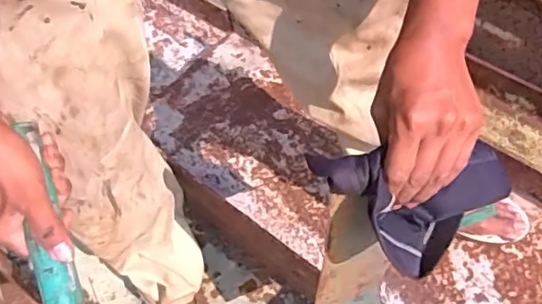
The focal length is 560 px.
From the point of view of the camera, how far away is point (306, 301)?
3.186 feet

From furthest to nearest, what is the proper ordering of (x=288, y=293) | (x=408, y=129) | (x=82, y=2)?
(x=288, y=293)
(x=82, y=2)
(x=408, y=129)

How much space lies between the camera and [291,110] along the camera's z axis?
1.065m

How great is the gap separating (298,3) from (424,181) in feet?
0.852

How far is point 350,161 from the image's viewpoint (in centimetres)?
45.7

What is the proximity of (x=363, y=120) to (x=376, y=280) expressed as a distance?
0.195 meters

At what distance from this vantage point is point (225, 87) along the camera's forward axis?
111.4 cm

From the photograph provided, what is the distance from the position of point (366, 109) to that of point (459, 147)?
23.8cm

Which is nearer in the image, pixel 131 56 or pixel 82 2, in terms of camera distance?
pixel 82 2

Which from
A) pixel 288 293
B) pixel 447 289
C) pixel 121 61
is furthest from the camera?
pixel 288 293

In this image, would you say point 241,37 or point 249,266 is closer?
point 249,266

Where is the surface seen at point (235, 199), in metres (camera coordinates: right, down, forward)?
(-0.062, 0.082, 0.973)

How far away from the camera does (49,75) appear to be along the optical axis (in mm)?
537

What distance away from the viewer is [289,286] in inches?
38.10

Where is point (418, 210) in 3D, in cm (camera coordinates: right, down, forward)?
(13.2, 5.2, 50.2)

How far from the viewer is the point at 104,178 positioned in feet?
2.138

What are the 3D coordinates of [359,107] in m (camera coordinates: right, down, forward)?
(0.107, -0.053, 0.677)

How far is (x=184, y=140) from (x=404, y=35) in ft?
2.166

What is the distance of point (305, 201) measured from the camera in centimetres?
96.4

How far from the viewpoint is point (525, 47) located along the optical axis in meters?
1.251

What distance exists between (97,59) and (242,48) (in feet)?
2.027

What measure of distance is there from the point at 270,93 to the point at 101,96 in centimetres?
53.5

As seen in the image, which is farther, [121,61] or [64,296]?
[121,61]
